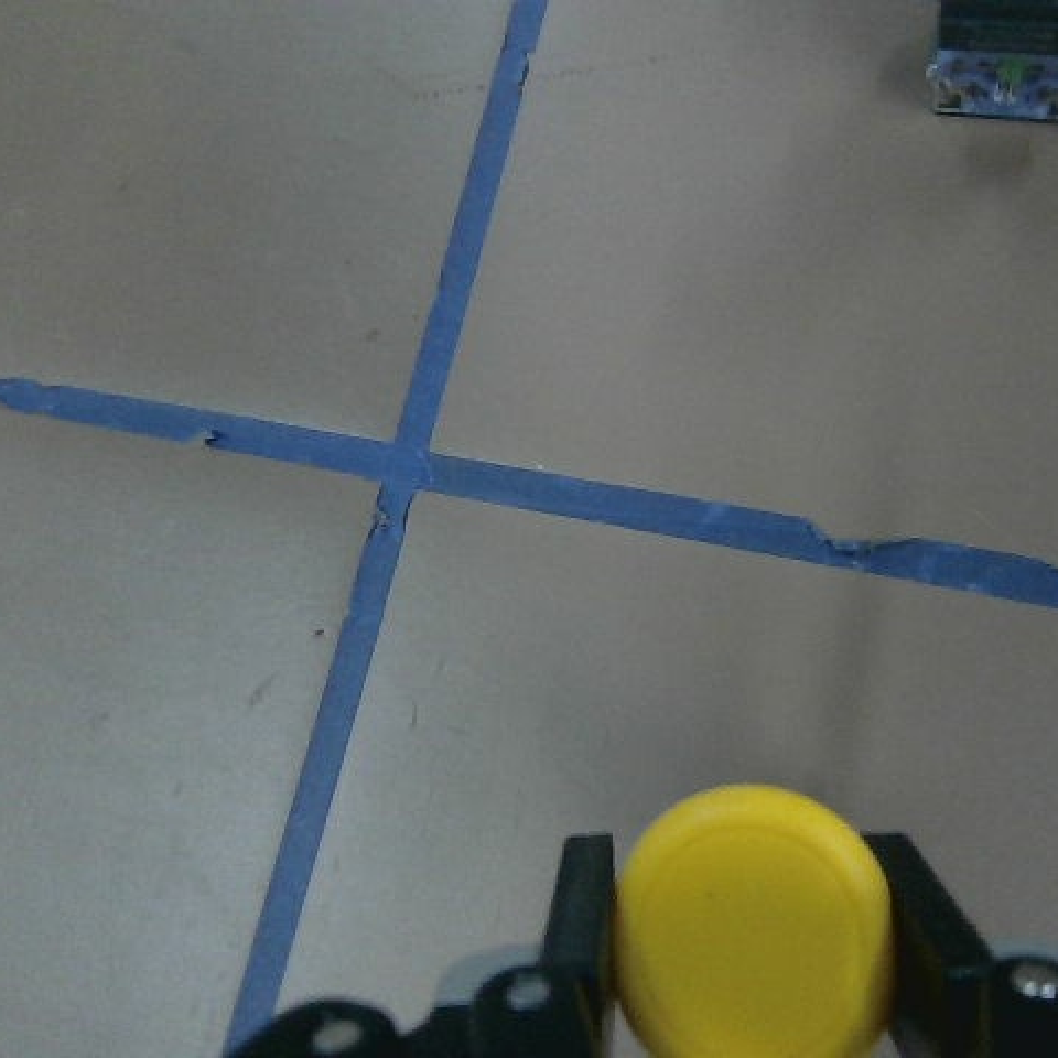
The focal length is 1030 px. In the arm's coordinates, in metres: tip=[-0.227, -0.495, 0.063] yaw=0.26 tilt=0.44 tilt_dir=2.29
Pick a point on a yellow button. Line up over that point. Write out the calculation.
Yellow button: at (754, 926)
Going straight down, the gripper lands at: (738, 898)
Error right in the image ≈ 0.006 m
Error up in the image ≈ -0.003 m
Image right, in the arm's axes = (cos(yaw), sin(yaw)) = (cos(0.26), sin(0.26)) = (0.966, 0.257)
Image up, in the arm's axes = (-sin(yaw), cos(yaw)) = (-0.257, 0.966)
Move = error right × image right + error up × image up = 0.006 × (0.966, 0.257) + (-0.003) × (-0.257, 0.966) = (0.007, -0.001) m
New position = tip + move = (-0.227, -0.495) + (0.007, -0.001) = (-0.220, -0.496) m
Distance to move = √(0.007² + (-0.001)²) = 0.007 m
Lined up before moving (within 0.02 m)? 0.007 < 0.02, so yes
